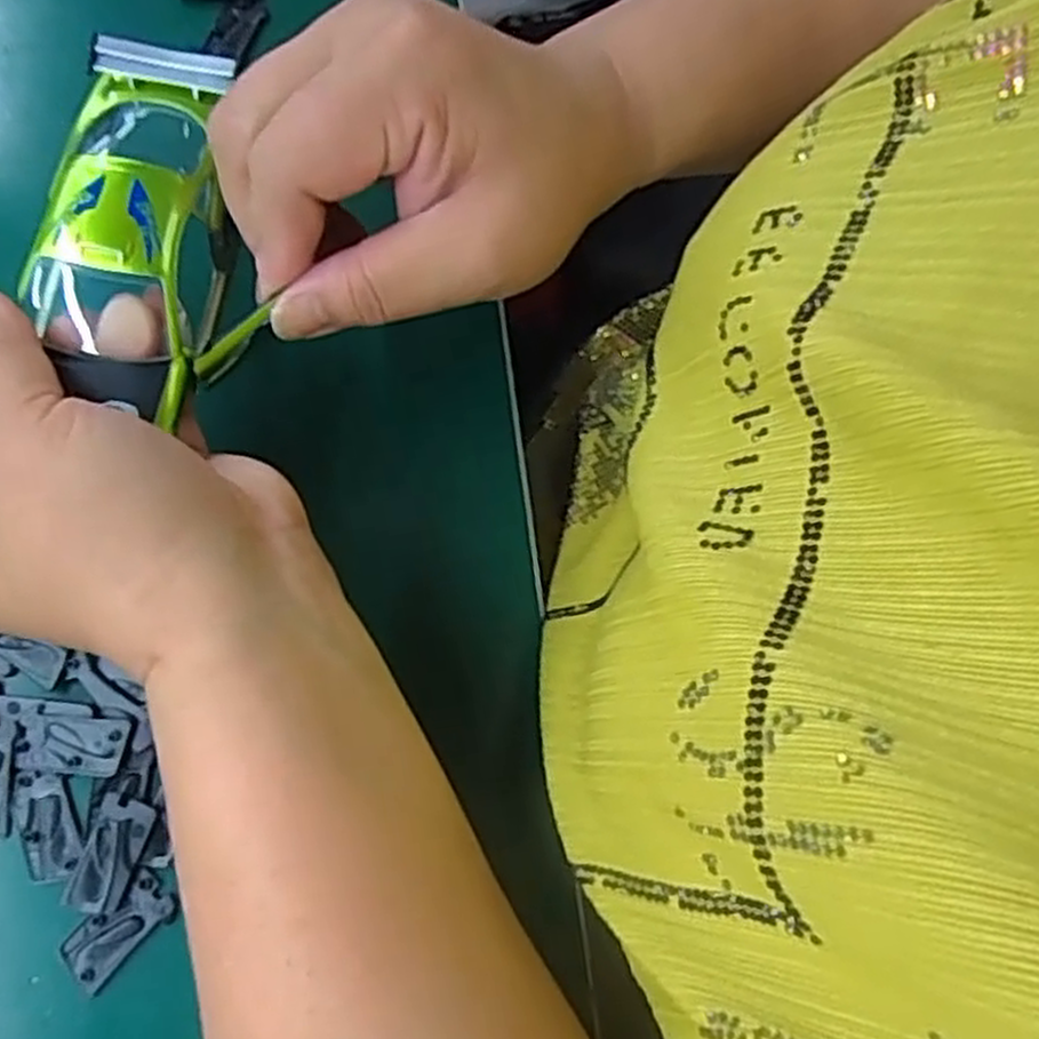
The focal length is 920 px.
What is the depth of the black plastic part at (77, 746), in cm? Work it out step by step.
Endpoints: (23, 725), (128, 739)
Actual size ≈ 3.2 cm
Apparent size = √((128 − 23)² + (739 − 725)²) = 106 px
Depth = focal length × actual size ÷ apparent size = 920 × 3.2 ÷ 106 = 27.8 cm
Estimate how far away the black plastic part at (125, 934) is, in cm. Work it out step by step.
Endpoints: (71, 973), (173, 874)
Actual size ≈ 4.1 cm
Apparent size = √((173 − 71)² + (973 − 874)²) = 142 px
Depth = focal length × actual size ÷ apparent size = 920 × 4.1 ÷ 142 = 26.6 cm
